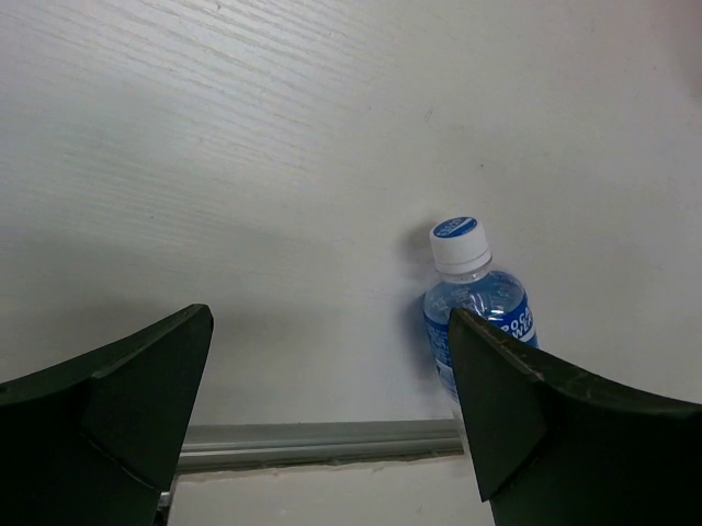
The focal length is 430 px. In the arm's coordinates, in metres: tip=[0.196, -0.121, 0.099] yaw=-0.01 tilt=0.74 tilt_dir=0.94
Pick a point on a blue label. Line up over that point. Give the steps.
Blue label: at (454, 227)
Spot straight below the gripper: (254, 254)
Gap right in the picture ≈ 0.101 m
Gap up in the picture ≈ 0.011 m
Picture right, in the arm's axes = (cos(yaw), sin(yaw)) = (cos(-0.01), sin(-0.01)) = (1.000, -0.010)
Picture up, in the arm's axes = (-sin(yaw), cos(yaw)) = (0.010, 1.000)
Move = gap right × picture right + gap up × picture up = 0.101 × (1.000, -0.010) + 0.011 × (0.010, 1.000) = (0.101, 0.010) m
Target = tip + move = (0.196, -0.121) + (0.101, 0.010) = (0.297, -0.111) m
Distance to move = √(0.101² + 0.010²) = 0.101 m
Already lined up (within 0.02 m)? 0.101 ≥ 0.02, so no
